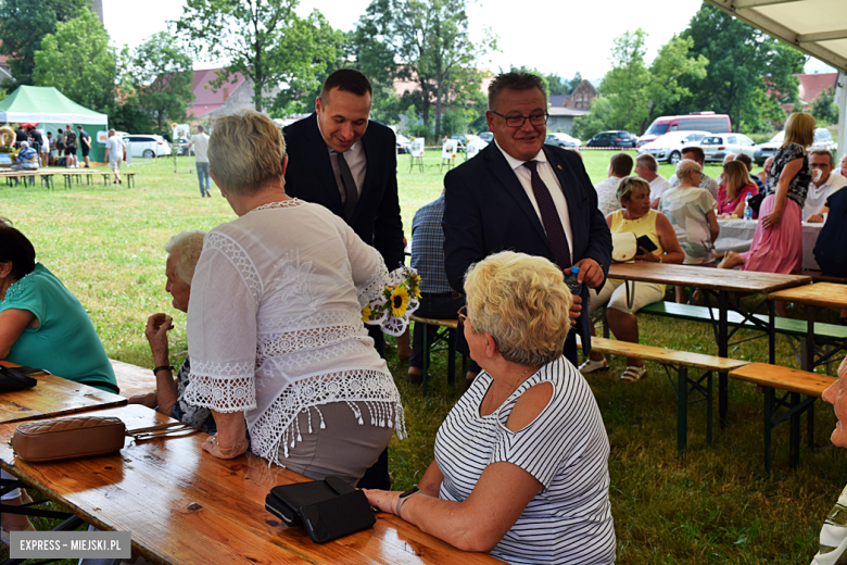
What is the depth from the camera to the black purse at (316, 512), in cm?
142.3
